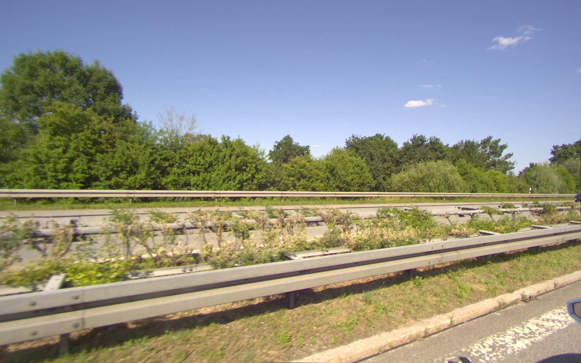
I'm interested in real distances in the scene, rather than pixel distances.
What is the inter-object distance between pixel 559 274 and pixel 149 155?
17.3m

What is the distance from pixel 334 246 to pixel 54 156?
15535 millimetres

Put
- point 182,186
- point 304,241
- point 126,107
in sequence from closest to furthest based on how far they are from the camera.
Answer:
point 304,241 < point 182,186 < point 126,107

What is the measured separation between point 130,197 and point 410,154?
46.9 metres

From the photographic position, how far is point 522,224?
20.4 ft

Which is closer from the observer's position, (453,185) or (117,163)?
(117,163)

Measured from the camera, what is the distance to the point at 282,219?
4.45 metres

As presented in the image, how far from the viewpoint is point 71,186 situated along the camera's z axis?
1422 cm

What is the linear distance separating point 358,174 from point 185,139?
1382 cm

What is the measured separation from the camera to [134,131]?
663 inches

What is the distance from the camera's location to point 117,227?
3.17m

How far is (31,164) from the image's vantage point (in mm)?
13343

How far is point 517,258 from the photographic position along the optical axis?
17.8 feet

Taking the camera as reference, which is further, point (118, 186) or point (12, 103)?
point (12, 103)

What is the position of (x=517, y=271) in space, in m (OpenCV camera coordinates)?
(3.66, 1.37, 4.84)

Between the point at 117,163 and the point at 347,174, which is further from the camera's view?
the point at 347,174

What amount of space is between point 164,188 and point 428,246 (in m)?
16.0

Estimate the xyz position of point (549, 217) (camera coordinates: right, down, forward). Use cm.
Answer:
(667, 85, 774)

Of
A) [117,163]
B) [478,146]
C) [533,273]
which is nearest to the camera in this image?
[533,273]

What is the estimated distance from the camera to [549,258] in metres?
5.50

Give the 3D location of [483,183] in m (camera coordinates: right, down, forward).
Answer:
(23.51, -0.02, 36.72)

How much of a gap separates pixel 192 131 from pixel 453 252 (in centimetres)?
3010

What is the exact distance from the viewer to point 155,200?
47.6 ft
